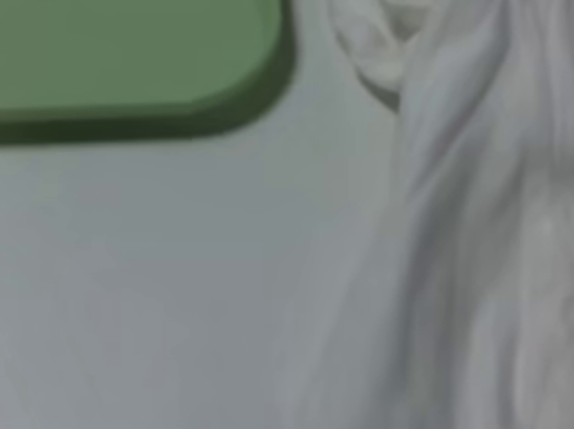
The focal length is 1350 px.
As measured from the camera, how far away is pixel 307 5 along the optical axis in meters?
0.419

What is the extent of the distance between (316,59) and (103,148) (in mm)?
70

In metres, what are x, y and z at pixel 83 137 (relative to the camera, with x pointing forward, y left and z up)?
(0.397, 0.060, 0.023)

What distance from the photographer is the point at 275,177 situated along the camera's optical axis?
15.52 inches

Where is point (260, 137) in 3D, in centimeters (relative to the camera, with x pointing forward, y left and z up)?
(39.9, 0.8, 2.3)

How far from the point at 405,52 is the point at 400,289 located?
77 mm

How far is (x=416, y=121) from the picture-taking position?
0.378 m

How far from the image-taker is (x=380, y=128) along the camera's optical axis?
0.403 m

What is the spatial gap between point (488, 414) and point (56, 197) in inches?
5.29

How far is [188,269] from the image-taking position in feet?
1.248

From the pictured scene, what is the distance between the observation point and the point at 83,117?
39.2 centimetres

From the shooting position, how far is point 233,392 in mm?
366

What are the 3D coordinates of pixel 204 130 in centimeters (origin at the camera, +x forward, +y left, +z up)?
(40.0, 2.5, 2.5)

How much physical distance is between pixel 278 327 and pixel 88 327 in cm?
5.2

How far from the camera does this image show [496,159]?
1.260ft

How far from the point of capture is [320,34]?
41.5 cm

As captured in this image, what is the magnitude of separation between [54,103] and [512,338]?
0.484 ft

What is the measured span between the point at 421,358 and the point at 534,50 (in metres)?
0.094
